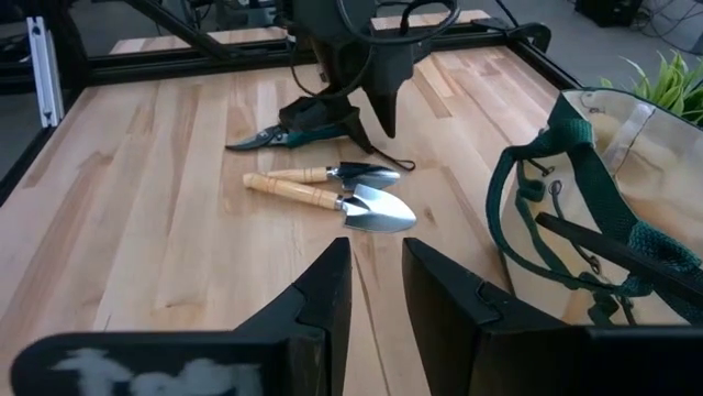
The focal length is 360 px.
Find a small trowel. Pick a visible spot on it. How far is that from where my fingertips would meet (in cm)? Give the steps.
Where the fingertips would meet: pixel (384, 256), depth ≈ 10.9 cm
Small trowel: pixel (379, 213), depth ≈ 35.4 cm
Ahead = object depth - fingertip depth = 35.4 - 10.9 = 24.5 cm
Right of the fingertips ≈ 1.9 cm
Down from the fingertips ≈ 0.0 cm
Distance = √(ahead² + right² + down²) = √(24.5² + 1.9² + 0.0²) = 24.6 cm
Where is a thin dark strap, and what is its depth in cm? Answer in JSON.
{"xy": [406, 164], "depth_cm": 41.7}
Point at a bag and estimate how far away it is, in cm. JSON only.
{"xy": [597, 188], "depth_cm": 18.5}
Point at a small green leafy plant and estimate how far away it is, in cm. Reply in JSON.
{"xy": [674, 94], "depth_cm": 24.6}
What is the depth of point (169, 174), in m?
0.413
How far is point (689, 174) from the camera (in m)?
0.219
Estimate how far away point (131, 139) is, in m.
0.464
